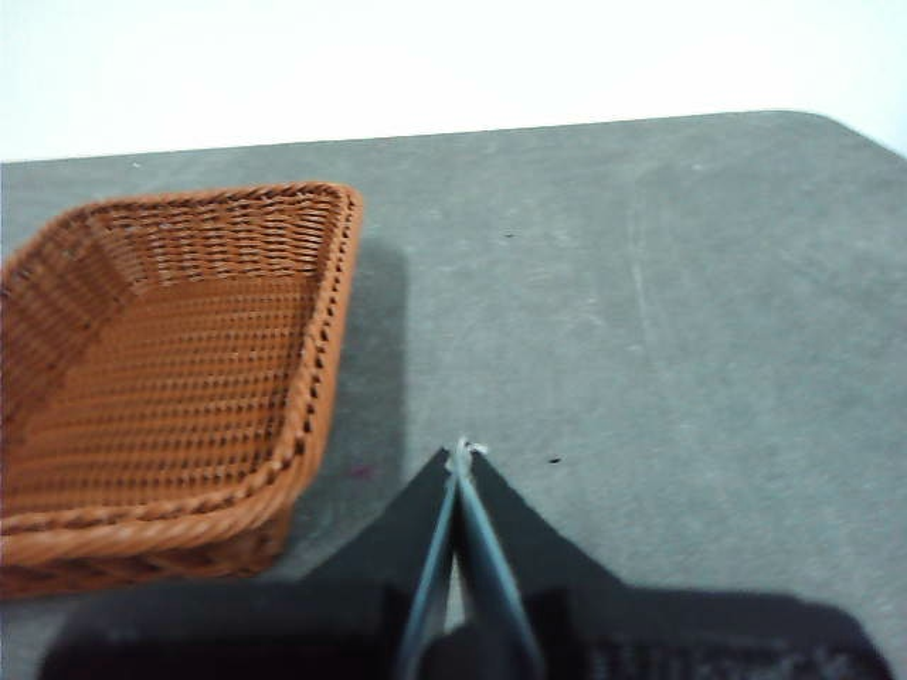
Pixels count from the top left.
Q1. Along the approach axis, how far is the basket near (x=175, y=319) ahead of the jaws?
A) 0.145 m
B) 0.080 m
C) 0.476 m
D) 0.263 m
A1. D

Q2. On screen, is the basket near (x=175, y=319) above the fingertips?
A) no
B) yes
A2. B

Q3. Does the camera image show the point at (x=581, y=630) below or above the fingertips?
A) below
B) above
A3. A

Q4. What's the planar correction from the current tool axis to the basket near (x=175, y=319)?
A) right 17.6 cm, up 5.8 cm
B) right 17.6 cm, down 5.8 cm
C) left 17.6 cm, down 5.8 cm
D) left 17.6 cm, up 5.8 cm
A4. C

